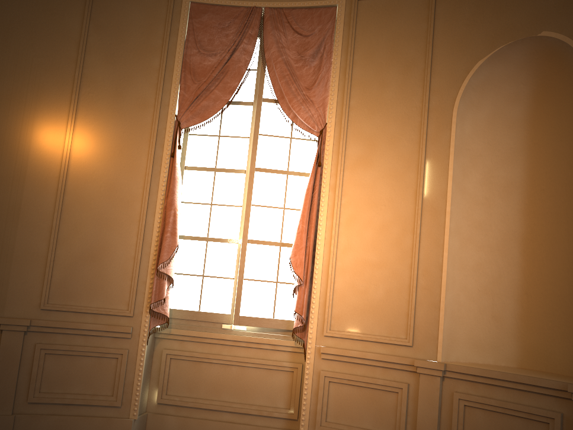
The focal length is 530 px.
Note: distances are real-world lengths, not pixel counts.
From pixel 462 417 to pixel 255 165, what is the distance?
2.55 m

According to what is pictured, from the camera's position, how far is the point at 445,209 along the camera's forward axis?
3.75 meters

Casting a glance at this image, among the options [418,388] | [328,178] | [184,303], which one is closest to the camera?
[418,388]

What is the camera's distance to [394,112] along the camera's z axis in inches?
162

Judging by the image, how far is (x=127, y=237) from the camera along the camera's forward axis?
4.37 metres

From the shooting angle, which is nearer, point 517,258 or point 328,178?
point 517,258

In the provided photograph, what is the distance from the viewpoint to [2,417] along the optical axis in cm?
392

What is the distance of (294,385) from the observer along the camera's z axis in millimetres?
4260

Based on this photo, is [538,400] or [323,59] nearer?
[538,400]

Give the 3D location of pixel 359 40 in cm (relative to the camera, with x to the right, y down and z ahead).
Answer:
(60, -144, 438)

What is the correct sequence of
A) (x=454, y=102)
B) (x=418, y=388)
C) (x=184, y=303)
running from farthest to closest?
(x=184, y=303) → (x=454, y=102) → (x=418, y=388)

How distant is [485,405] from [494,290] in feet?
2.84

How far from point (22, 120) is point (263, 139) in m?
1.92

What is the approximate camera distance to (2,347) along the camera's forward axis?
13.1 ft

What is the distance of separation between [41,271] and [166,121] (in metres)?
1.57

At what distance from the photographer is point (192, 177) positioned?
15.5 feet

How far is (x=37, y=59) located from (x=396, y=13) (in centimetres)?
292

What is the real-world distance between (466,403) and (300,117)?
2522 mm

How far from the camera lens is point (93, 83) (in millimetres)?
4507

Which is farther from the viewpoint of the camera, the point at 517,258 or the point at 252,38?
the point at 252,38

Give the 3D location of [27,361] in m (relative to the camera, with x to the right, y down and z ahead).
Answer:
(-2.00, 1.13, 4.09)

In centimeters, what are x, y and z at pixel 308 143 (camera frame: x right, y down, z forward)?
(19, -62, 460)

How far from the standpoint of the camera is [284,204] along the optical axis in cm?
450
